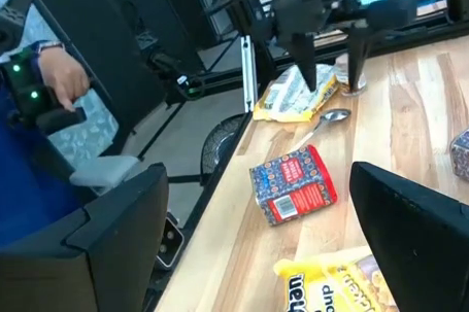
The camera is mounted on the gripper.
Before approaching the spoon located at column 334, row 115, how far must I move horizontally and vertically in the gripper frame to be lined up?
right by 13.7 cm, down by 10.7 cm

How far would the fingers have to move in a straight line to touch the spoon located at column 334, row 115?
41.3 cm

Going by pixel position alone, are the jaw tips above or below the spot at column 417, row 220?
above

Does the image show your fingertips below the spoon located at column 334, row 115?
yes

